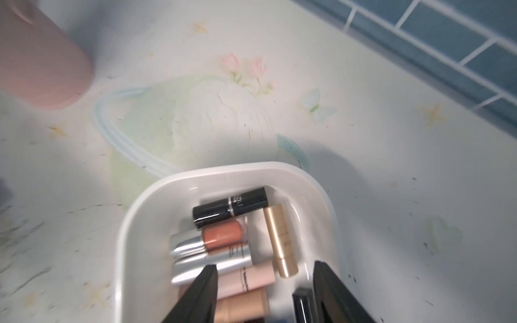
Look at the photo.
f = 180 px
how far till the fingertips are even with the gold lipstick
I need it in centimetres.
7 cm
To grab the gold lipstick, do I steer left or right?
right
